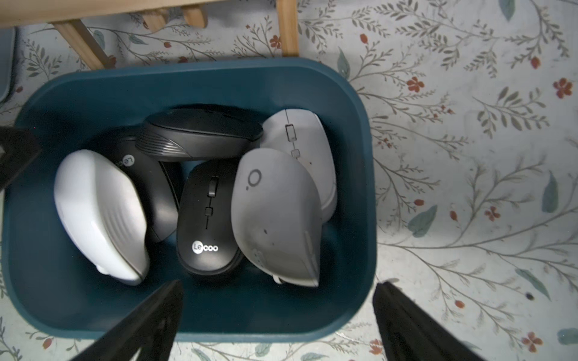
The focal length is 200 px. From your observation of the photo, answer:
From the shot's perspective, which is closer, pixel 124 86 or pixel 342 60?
pixel 124 86

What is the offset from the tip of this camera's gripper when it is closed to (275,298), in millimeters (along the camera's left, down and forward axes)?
(5, 34, 56)

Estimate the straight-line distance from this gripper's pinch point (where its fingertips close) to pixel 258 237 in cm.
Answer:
3.7

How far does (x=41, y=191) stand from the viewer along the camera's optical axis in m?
0.146

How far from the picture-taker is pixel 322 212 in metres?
0.156

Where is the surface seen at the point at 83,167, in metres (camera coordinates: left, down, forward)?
(0.140, -0.006, 0.143)

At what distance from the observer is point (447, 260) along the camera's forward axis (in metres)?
0.180

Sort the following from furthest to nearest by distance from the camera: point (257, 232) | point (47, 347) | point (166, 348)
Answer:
point (47, 347) → point (257, 232) → point (166, 348)

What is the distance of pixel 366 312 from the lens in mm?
181

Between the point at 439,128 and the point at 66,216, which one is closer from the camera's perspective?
the point at 66,216

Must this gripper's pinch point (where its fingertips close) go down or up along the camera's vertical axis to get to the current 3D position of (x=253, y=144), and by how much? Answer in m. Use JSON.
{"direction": "up", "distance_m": 0.074}

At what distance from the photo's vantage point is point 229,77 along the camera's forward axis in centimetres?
14.3

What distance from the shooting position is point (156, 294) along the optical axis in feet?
0.276

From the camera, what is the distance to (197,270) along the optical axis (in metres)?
0.160

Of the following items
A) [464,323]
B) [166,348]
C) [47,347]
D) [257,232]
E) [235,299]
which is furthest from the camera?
[47,347]

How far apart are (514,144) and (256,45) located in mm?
256

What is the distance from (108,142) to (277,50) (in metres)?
0.172

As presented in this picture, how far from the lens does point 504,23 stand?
7.46 inches

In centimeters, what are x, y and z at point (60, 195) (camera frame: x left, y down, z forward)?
(15.9, 1.3, 14.6)

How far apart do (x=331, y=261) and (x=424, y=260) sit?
0.086 m

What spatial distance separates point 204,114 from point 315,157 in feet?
0.296

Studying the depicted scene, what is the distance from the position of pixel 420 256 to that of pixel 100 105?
28.9 centimetres

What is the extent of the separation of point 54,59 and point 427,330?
364mm

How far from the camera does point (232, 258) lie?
0.161 meters

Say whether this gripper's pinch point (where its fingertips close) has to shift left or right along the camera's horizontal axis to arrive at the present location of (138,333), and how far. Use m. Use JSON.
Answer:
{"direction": "left", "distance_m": 0.049}

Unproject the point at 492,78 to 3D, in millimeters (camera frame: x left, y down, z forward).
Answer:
(-196, -85, 187)
